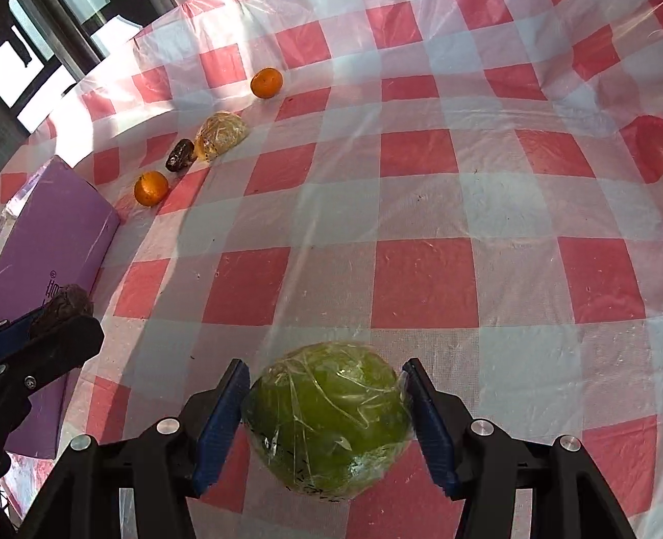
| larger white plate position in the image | can't see any larger white plate |
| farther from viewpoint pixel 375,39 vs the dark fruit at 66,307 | pixel 375,39 |
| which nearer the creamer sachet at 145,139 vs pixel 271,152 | not in this picture |
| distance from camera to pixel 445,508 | 0.105 meters |
